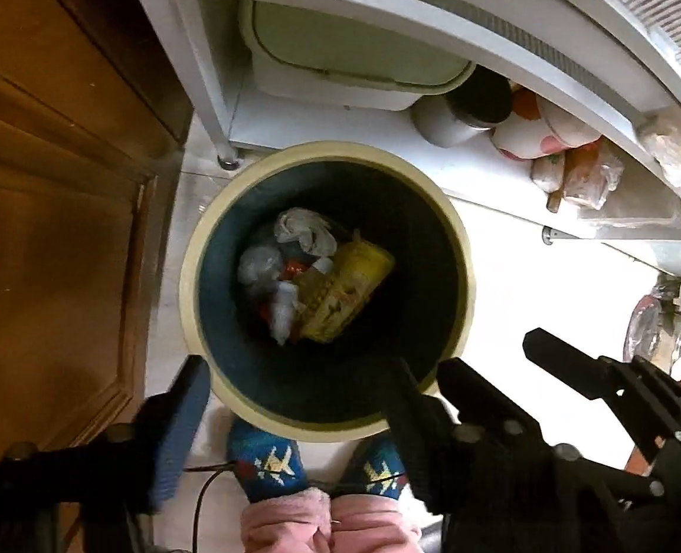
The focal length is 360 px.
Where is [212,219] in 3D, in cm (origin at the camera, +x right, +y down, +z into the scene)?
(-8.4, -3.8, 23.0)

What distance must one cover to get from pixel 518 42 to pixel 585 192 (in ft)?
1.28

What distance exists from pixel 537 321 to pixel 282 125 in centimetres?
53.9

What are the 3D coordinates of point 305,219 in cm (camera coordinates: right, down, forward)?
(-3.8, -6.3, 39.7)

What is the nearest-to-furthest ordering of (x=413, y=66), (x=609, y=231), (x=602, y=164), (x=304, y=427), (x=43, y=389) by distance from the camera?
1. (x=43, y=389)
2. (x=413, y=66)
3. (x=304, y=427)
4. (x=602, y=164)
5. (x=609, y=231)

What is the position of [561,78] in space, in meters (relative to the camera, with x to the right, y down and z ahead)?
(0.089, -0.076, 0.109)

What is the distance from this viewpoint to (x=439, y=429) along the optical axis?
8.1 centimetres

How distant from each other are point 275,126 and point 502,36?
301mm

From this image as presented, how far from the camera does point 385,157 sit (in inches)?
9.81

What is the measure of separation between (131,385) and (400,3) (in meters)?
0.42

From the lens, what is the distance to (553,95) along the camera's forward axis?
11.7cm

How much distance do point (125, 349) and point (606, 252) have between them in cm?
86.0

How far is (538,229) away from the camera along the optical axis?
0.57 metres

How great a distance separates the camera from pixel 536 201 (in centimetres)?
45.3

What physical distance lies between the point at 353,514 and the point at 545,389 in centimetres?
43.6

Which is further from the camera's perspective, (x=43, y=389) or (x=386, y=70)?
(x=386, y=70)

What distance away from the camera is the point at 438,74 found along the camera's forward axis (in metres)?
0.23

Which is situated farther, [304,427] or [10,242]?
[304,427]

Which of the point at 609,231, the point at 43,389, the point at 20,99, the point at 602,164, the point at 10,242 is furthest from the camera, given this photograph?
the point at 609,231

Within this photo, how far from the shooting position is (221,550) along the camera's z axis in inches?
20.45

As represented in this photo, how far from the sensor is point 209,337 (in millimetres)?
271

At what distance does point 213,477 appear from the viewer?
50.8 cm
